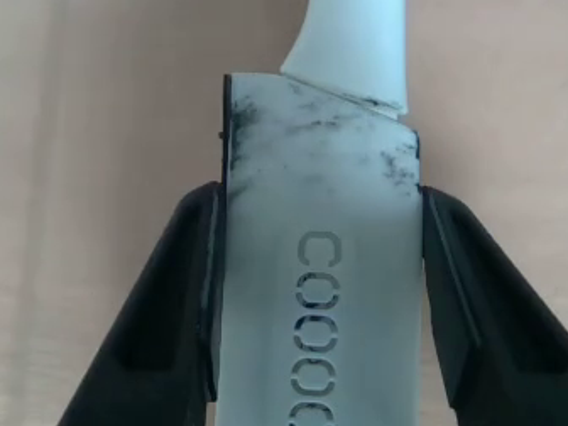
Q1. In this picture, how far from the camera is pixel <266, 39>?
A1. 0.211 m.

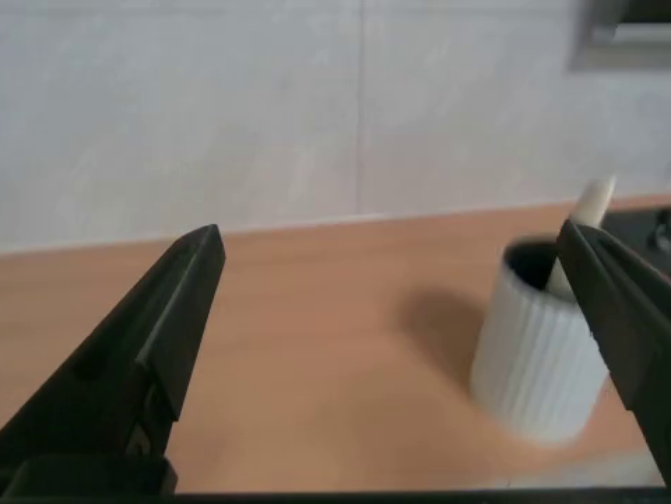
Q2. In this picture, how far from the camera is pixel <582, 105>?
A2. 0.919 m.

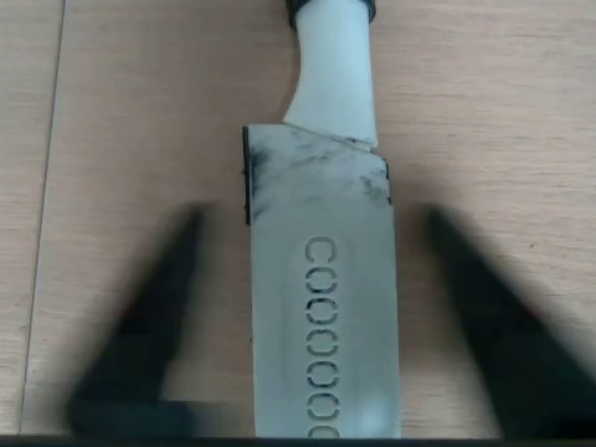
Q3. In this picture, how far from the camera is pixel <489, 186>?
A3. 0.150 m.

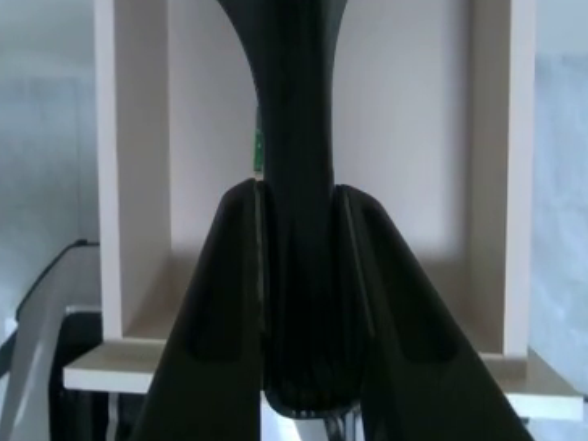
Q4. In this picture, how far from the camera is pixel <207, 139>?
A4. 0.577 m.

